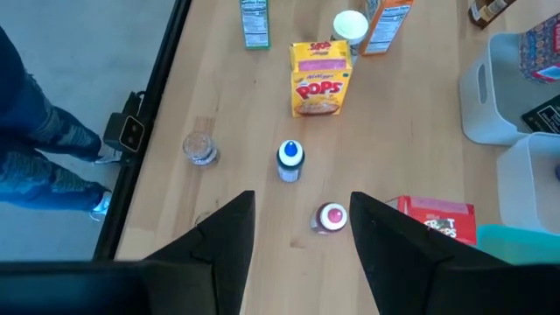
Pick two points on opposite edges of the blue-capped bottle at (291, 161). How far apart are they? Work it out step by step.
True span ~ 3.2 cm
Endpoints: (276, 157), (302, 164)
Span in the image = sqrt((302 - 276)**2 + (164 - 157)**2) = 27 px
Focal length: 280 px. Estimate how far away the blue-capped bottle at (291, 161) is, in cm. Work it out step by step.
Distance = focal length * true span / span in the image = 280 * 3.2 / 27 = 33.2 cm
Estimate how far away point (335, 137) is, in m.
0.430
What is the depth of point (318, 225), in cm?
32.7
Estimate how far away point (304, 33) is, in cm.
48.7
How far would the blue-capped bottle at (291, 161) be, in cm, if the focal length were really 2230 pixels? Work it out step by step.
Distance = focal length * true span / span in the image = 2230 * 3.2 / 27 = 264.3 cm
